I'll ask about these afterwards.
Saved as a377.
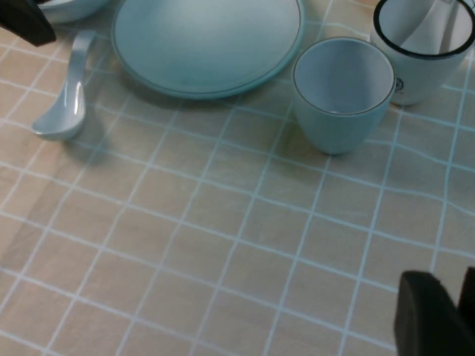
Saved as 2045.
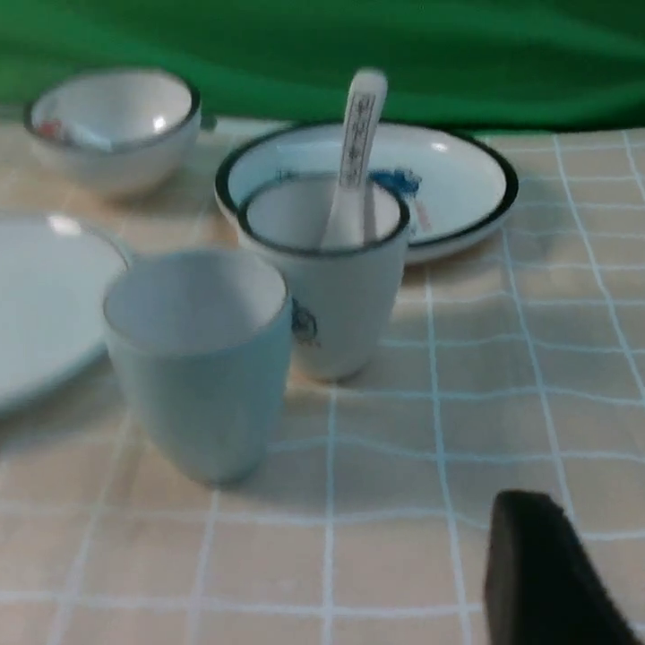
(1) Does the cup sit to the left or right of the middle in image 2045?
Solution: left
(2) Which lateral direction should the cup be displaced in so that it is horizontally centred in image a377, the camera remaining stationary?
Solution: left
